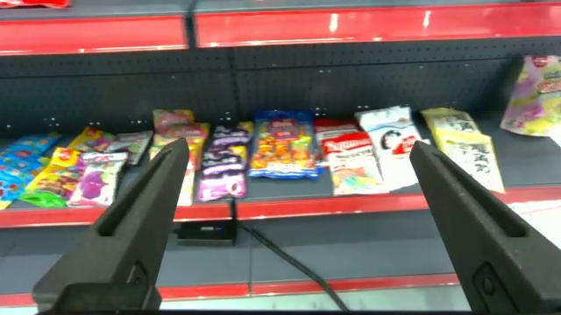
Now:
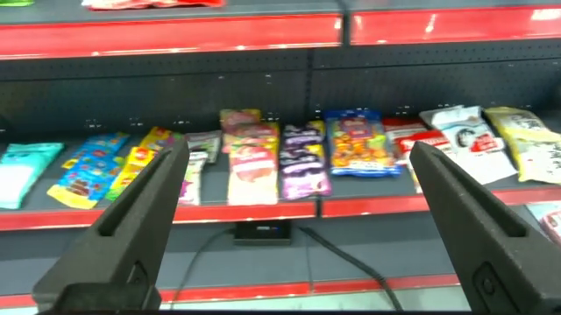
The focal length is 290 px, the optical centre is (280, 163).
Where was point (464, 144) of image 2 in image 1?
[387, 146]
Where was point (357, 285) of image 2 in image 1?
[296, 287]
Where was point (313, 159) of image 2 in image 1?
[235, 161]
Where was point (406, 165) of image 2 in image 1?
[328, 167]
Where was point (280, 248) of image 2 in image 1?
[223, 248]
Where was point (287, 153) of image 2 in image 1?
[211, 154]
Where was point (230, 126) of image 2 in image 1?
[162, 126]
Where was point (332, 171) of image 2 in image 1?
[250, 172]
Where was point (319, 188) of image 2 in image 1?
[233, 190]
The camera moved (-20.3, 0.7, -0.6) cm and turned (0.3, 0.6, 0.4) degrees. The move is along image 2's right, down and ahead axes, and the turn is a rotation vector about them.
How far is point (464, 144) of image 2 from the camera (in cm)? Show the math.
In image 1: (387, 146)
Lens distortion: small
With the camera's turn undone = (387, 146) rotated by (-0.3, -0.6, -0.4) degrees = (383, 147)
Parallax in x = 383 - 464 = -81 px
Pixels from centre = 383 - 280 = 103 px
Depth = (focal length * move right - pixels from centre * move ahead) / parallax = (290 * (-20.3) - 103 * (-0.6)) / (-81) = (-5887 - (-61.8)) / (-81) = -5825.2 / (-81) = 71.9 cm
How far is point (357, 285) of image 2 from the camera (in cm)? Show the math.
In image 1: (296, 287)
Lens distortion: small
With the camera's turn undone = (296, 287) rotated by (-0.3, -0.6, -0.4) degrees = (294, 289)
Parallax in x = 294 - 357 = -63 px
Pixels from centre = 294 - 280 = 14 px
Depth = (focal length * move right - pixels from centre * move ahead) / parallax = (290 * (-20.3) - 14 * (-0.6)) / (-63) = (-5887 - (-8.4)) / (-63) = -5878.6 / (-63) = 93.3 cm
